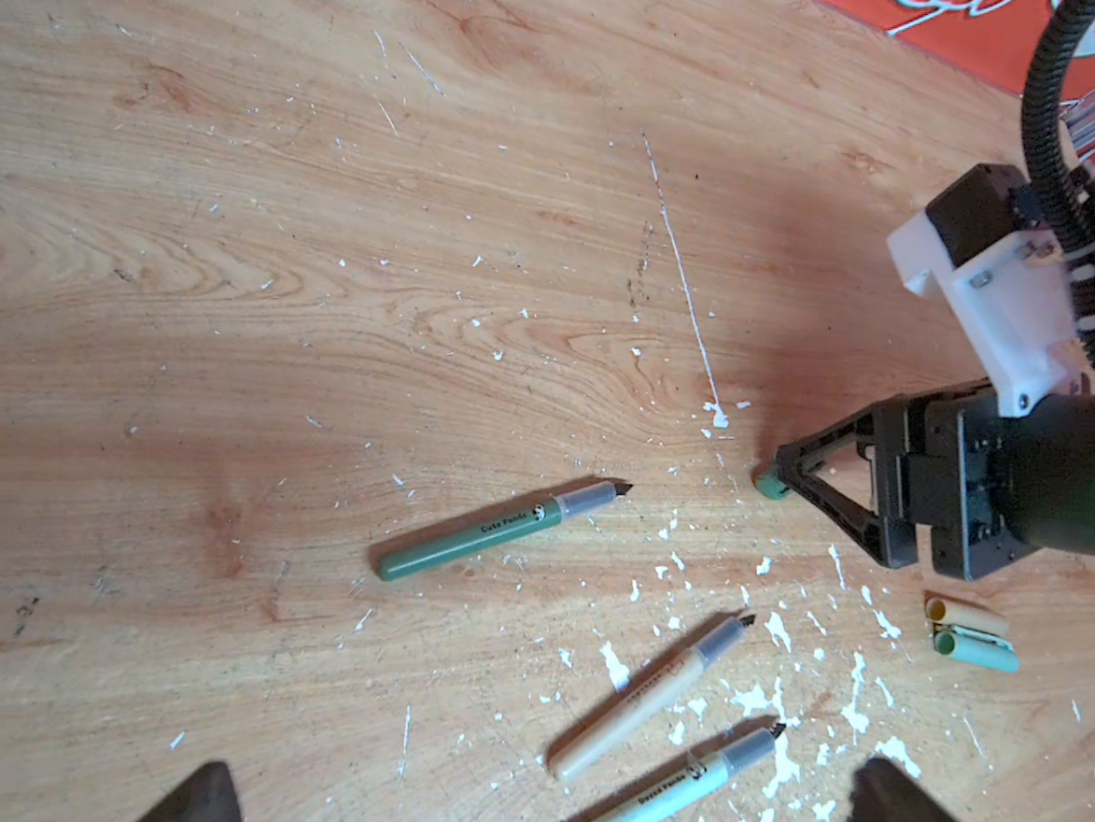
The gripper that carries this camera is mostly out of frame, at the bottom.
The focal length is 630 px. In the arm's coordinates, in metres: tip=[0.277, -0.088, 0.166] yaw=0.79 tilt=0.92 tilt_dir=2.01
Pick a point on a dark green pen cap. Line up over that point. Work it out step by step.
Dark green pen cap: at (766, 485)
Spot straight below the gripper: (358, 741)
Error right in the image ≈ 0.202 m
Error up in the image ≈ 0.113 m
Image right, in the arm's axes = (cos(yaw), sin(yaw)) = (cos(0.79), sin(0.79)) = (0.704, 0.710)
Image up, in the arm's axes = (-sin(yaw), cos(yaw)) = (-0.710, 0.704)
Move = error right · image right + error up · image up = 0.202 · (0.704, 0.710) + 0.113 · (-0.710, 0.704) = (0.062, 0.223) m
New position = tip + move = (0.277, -0.088) + (0.062, 0.223) = (0.339, 0.135) m
Distance to move = √(0.062² + 0.223²) = 0.231 m
Lined up before moving (within 0.02 m)? 0.231 ≥ 0.02, so no
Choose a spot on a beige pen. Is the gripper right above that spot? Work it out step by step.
Beige pen: at (650, 700)
Spot straight below the gripper: (358, 741)
Error right in the image ≈ 0.118 m
Error up in the image ≈ 0.013 m
Image right, in the arm's axes = (cos(yaw), sin(yaw)) = (cos(0.79), sin(0.79)) = (0.704, 0.710)
Image up, in the arm's axes = (-sin(yaw), cos(yaw)) = (-0.710, 0.704)
Move = error right · image right + error up · image up = 0.118 · (0.704, 0.710) + 0.013 · (-0.710, 0.704) = (0.074, 0.093) m
New position = tip + move = (0.277, -0.088) + (0.074, 0.093) = (0.351, 0.005) m
Distance to move = √(0.074² + 0.093²) = 0.119 m
Lined up (within 0.02 m)? 0.119 ≥ 0.02, so no
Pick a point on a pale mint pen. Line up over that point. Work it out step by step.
Pale mint pen: at (664, 798)
Spot straight below the gripper: (358, 741)
Error right in the image ≈ 0.123 m
Error up in the image ≈ -0.022 m
Image right, in the arm's axes = (cos(yaw), sin(yaw)) = (cos(0.79), sin(0.79)) = (0.704, 0.710)
Image up, in the arm's axes = (-sin(yaw), cos(yaw)) = (-0.710, 0.704)
Move = error right · image right + error up · image up = 0.123 · (0.704, 0.710) + (-0.022) · (-0.710, 0.704) = (0.102, 0.072) m
New position = tip + move = (0.277, -0.088) + (0.102, 0.072) = (0.379, -0.016) m
Distance to move = √(0.102² + 0.072²) = 0.125 m
Lined up before moving (within 0.02 m)? 0.125 ≥ 0.02, so no
